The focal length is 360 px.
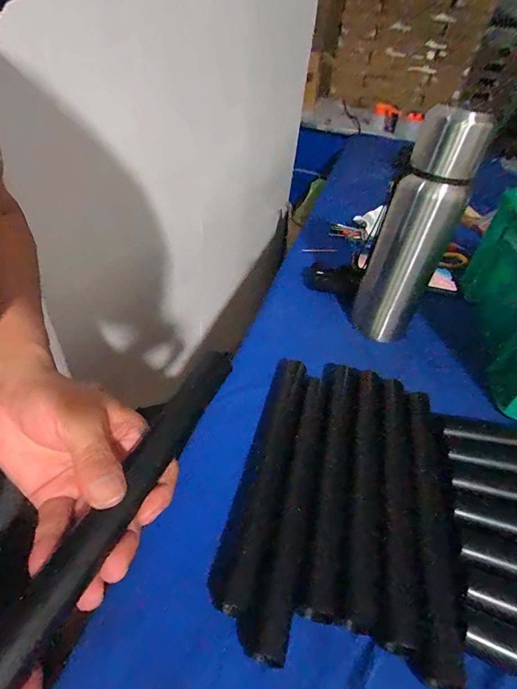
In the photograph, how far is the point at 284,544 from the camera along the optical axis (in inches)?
10.21

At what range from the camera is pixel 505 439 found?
1.100 ft

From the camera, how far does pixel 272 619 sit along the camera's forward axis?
22.8 cm

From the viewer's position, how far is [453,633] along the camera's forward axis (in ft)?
0.730

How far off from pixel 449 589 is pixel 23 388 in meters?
0.307

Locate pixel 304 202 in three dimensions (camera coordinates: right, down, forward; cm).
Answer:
(14.2, -44.1, 112.9)

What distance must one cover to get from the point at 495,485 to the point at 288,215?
42.97 inches

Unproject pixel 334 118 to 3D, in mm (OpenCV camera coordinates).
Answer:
(306, -914, 1471)

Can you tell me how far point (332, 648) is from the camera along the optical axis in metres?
0.221

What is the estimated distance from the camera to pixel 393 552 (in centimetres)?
25.7

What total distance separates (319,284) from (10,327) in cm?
38.6

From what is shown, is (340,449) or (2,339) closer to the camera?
(2,339)

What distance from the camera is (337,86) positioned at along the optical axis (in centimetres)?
195.4

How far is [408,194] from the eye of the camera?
13.66 inches

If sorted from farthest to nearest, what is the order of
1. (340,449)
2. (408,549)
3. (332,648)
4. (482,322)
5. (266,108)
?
(266,108)
(482,322)
(340,449)
(408,549)
(332,648)

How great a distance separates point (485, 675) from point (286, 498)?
15.1 cm

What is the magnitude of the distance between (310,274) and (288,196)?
2.750 feet

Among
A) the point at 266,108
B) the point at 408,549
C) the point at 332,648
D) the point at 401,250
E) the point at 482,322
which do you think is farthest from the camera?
the point at 266,108

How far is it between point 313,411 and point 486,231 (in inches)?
11.59

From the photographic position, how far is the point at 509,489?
300mm

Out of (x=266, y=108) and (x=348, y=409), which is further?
(x=266, y=108)

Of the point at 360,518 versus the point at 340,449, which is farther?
the point at 340,449

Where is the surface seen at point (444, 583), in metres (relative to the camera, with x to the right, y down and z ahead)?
(0.124, 0.159, 0.242)
